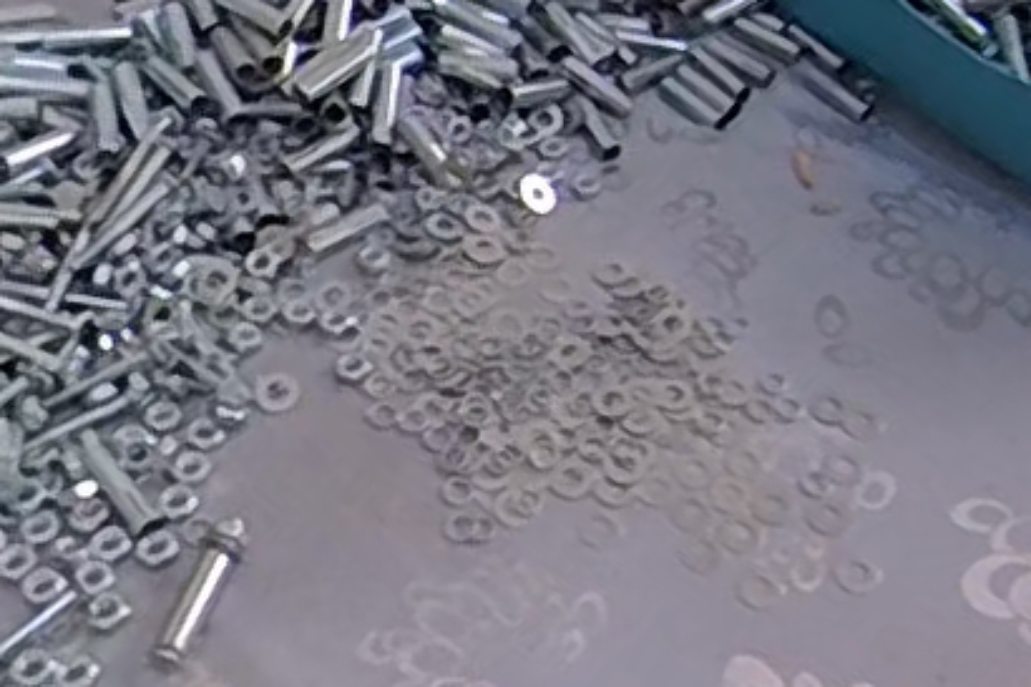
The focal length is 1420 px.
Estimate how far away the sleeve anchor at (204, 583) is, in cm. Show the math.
Endpoints: (235, 517), (170, 666)
Real size ≈ 5.6 cm
Size in pixels = √((235 − 170)² + (666 − 517)²) = 163 px
Depth = focal length × real size ÷ size in pixels = 1420 × 5.6 ÷ 163 = 48.8 cm
